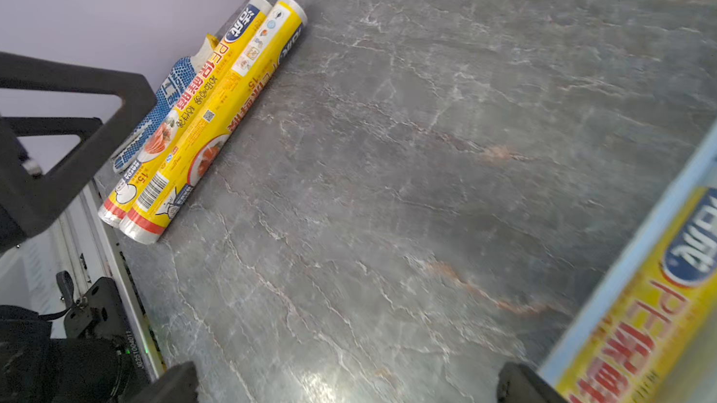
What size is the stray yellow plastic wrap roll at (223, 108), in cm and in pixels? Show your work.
Real size ≈ 29.9 cm
Edges: (133, 239), (297, 3)
Apparent size = √((297 - 133)² + (239 - 3)²) = 287 px
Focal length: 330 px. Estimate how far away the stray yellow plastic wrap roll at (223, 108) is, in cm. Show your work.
Distance from the camera = focal length × real size / apparent size = 330 × 29.9 / 287 = 34.4 cm
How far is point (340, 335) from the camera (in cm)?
26.0
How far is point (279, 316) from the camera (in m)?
0.285
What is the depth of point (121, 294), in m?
0.365
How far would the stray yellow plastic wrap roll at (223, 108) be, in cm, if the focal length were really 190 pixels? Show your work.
Distance from the camera = focal length × real size / apparent size = 190 × 29.9 / 287 = 19.8 cm
